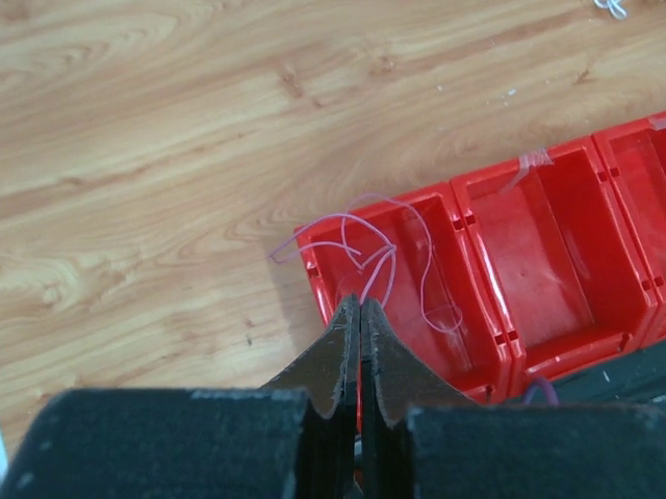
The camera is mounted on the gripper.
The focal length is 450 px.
- depth to pixel column 438, row 214: 342 mm.
- pixel column 340, row 55 or pixel column 404, row 394 in front: Pixel column 404, row 394.
- camera depth of pixel column 551, row 313: 390 mm.
- pixel column 20, row 134 depth value: 414 mm.
- pixel column 256, row 216 depth from viewpoint: 405 mm.
